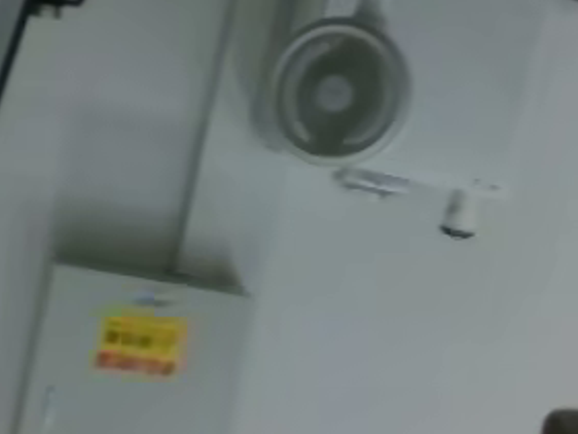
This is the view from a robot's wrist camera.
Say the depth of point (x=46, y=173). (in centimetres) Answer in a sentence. The depth of point (x=46, y=173) is 293.8cm.
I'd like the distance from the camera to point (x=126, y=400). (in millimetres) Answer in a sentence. Measured from the camera, point (x=126, y=400) is 3025mm away.
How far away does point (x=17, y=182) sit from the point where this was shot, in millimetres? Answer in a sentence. In camera coordinates, point (x=17, y=182) has a depth of 2933mm.
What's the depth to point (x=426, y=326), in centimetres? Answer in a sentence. The estimated depth of point (x=426, y=326) from the camera is 309.4cm.
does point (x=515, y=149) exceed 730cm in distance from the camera no
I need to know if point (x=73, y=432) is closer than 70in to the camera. no
